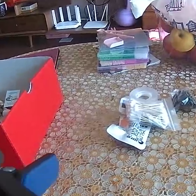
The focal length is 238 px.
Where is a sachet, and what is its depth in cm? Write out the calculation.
Pixel: (133, 134)
Endpoints: (109, 126), (146, 139)
Size in pixels = √((146 - 109)² + (139 - 126)²) = 39 px
Physical size ≈ 6.9 cm
Depth = focal length · physical size / size in pixels = 238 · 6.9 / 39 = 42.1 cm
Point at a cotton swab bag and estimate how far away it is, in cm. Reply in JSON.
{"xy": [154, 112], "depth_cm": 42.9}
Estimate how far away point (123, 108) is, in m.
0.45
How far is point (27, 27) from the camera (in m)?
1.96
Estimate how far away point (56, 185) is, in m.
0.34
